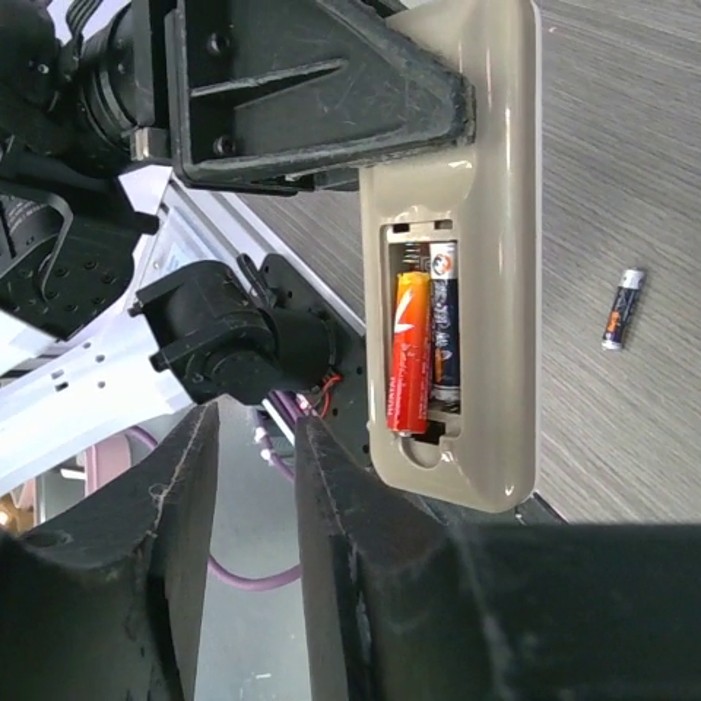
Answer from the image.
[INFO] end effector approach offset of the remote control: 0.04 m
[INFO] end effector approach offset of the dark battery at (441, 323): 0.03 m
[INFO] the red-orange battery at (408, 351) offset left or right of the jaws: 0.04 m to the right
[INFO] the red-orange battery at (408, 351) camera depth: 0.17 m
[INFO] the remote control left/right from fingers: 0.05 m to the right
